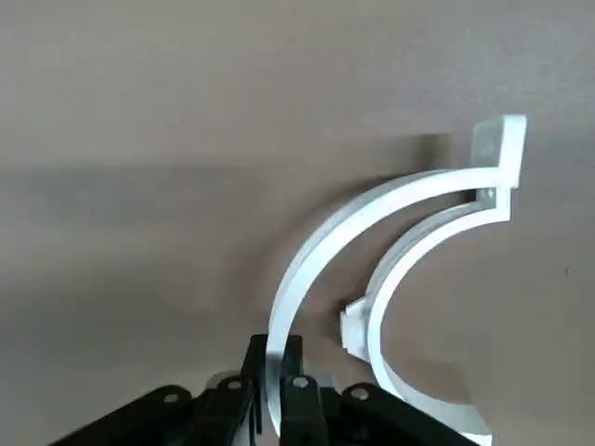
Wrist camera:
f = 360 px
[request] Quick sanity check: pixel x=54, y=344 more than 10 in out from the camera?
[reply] No.
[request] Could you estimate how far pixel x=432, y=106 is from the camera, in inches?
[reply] 6.5 in.
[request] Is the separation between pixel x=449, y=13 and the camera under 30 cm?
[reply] Yes.
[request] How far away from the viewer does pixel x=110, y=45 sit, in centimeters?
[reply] 16.5 cm.
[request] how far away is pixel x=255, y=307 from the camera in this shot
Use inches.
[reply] 7.5 in.
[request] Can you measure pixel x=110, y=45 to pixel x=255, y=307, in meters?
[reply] 0.143 m.
